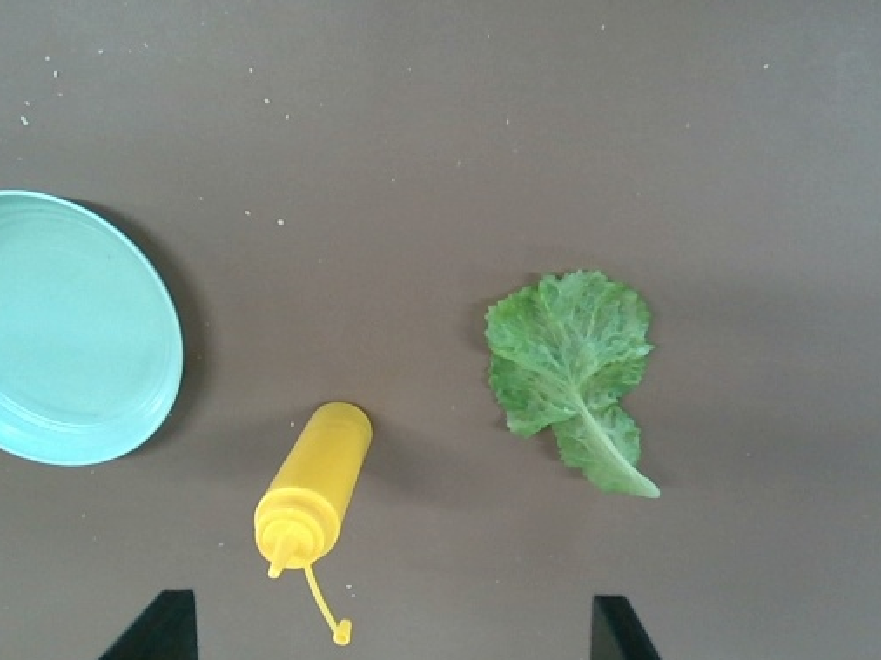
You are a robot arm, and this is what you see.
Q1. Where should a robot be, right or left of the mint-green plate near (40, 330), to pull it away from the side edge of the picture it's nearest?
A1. right

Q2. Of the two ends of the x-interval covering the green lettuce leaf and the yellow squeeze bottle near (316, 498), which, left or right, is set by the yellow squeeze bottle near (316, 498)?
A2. left

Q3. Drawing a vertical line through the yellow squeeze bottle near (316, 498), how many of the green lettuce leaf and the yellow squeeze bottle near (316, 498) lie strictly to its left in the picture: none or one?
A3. none

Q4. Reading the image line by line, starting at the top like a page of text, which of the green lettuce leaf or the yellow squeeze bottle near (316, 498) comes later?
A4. the yellow squeeze bottle

